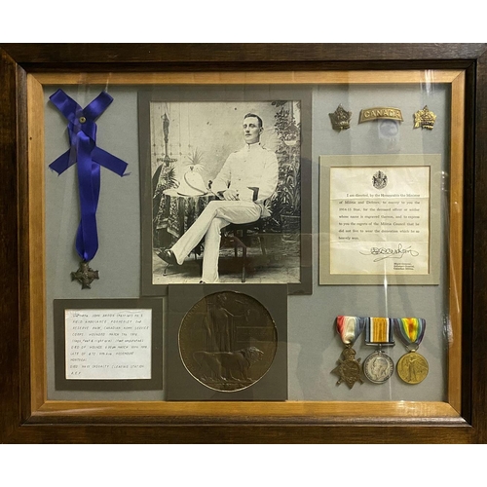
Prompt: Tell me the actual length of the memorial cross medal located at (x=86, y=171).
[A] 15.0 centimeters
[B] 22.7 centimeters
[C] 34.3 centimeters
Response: [B] 22.7 centimeters

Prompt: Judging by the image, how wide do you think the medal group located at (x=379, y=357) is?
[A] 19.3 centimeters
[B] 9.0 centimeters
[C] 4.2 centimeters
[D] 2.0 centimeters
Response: [B] 9.0 centimeters

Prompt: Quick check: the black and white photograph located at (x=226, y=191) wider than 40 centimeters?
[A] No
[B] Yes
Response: [A] No

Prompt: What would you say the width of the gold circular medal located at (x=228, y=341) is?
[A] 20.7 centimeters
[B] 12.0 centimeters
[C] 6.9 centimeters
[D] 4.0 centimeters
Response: [B] 12.0 centimeters

